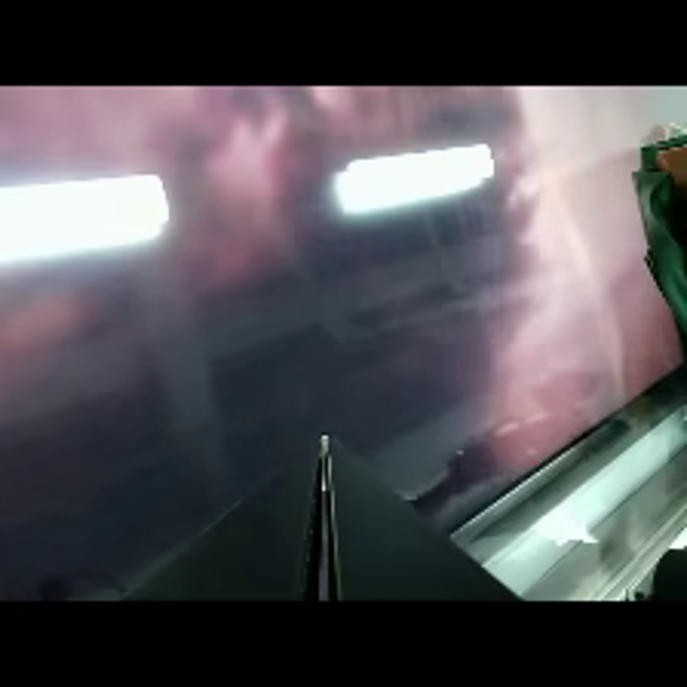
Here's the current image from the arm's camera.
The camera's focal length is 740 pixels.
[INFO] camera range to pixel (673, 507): 29.8 in
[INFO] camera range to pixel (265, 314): 17.4 in
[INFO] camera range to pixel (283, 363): 17.6 in
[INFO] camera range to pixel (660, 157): 29.6 in
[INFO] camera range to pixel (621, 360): 28.4 in
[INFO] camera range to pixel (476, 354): 22.5 in
